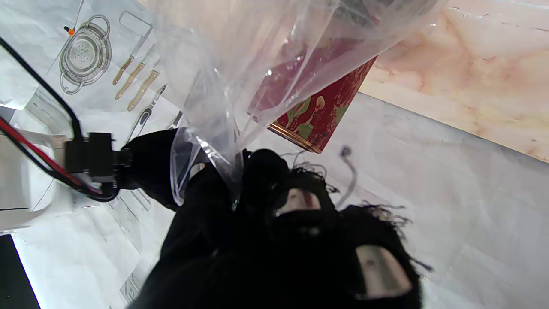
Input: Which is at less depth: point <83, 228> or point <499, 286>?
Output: Point <499, 286>.
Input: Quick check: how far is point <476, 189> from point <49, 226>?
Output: 1.066 m.
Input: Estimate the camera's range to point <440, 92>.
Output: 0.346 m.
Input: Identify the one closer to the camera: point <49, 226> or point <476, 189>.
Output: Point <476, 189>.
